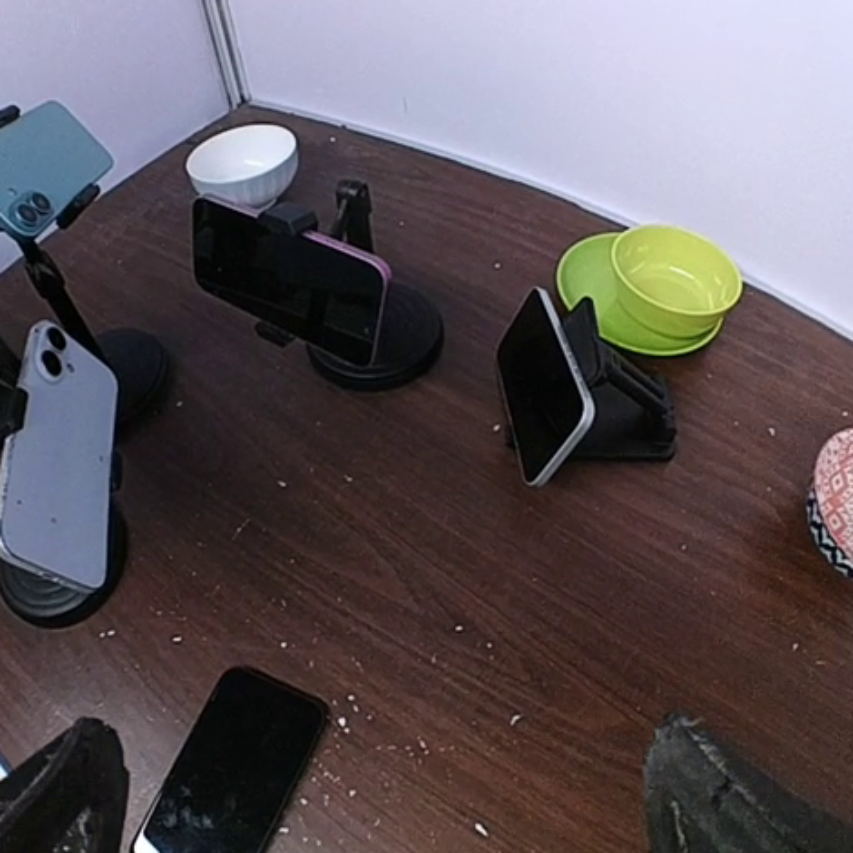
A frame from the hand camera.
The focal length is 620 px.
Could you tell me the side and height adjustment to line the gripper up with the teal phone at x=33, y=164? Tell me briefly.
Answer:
Just 208 mm to the left and 111 mm up.
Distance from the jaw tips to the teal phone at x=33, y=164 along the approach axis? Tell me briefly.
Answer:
Around 286 mm to go.
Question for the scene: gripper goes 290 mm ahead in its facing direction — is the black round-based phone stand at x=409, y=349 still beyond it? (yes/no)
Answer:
Yes.
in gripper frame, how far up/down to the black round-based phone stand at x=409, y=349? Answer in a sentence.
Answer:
For the arm to point straight at the black round-based phone stand at x=409, y=349, its up/down shift in the gripper's own frame is 45 mm down.
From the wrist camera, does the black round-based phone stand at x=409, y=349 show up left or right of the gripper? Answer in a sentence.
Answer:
Pretty sure it's right.
